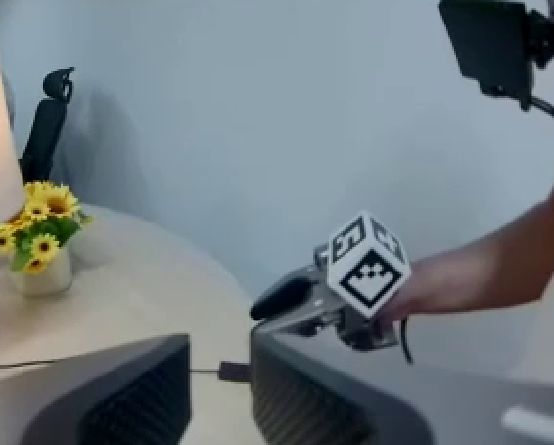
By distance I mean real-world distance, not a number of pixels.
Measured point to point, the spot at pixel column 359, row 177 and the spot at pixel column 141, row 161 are 0.862 m apart.
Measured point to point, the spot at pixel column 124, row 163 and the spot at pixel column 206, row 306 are 0.954 m apart.
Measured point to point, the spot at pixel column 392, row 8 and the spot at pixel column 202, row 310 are 0.871 m apart.
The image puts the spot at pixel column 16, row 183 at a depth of 0.229 m.
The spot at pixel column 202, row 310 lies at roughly 0.516 m from the camera.
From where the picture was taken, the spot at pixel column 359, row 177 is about 0.818 m away.
